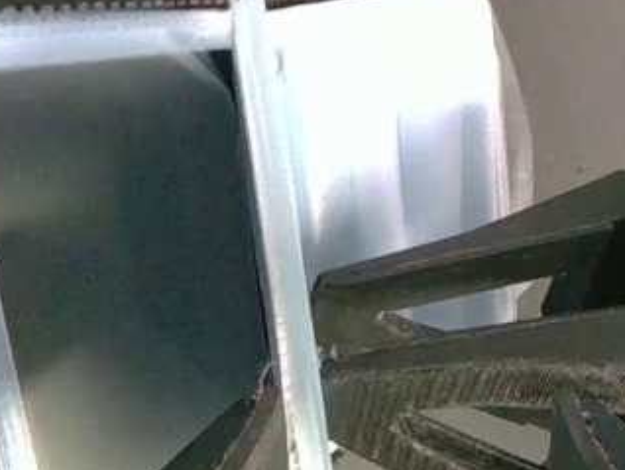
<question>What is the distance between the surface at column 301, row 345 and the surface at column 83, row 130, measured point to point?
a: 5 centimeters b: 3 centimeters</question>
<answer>a</answer>
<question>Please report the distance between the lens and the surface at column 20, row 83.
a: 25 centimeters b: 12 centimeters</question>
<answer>b</answer>
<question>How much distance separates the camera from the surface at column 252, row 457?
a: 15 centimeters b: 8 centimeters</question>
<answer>b</answer>
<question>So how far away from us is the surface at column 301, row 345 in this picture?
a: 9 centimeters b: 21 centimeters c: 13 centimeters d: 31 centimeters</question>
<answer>c</answer>
